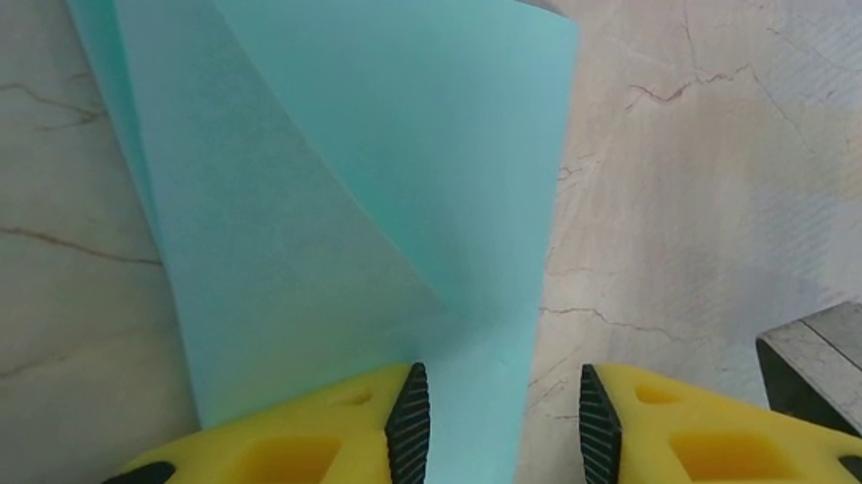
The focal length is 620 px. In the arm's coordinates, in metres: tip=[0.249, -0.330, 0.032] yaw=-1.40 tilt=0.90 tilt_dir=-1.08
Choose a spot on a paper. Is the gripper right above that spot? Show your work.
Paper: at (350, 143)
Where the gripper would land: (422, 358)
Offset right in the picture ≈ -0.012 m
Offset up in the picture ≈ 0.039 m
Picture right, in the arm's axes = (cos(yaw), sin(yaw)) = (cos(-1.40), sin(-1.40)) = (0.170, -0.985)
Picture up, in the arm's axes = (-sin(yaw), cos(yaw)) = (0.985, 0.170)
Move = offset right · picture right + offset up · picture up = -0.012 · (0.170, -0.985) + 0.039 · (0.985, 0.170) = (0.036, 0.018) m
Target = tip + move = (0.249, -0.330) + (0.036, 0.018) = (0.285, -0.312) m
Distance to move = √(0.036² + 0.018²) = 0.040 m
Lined up (within 0.02 m)? 0.040 ≥ 0.02, so no
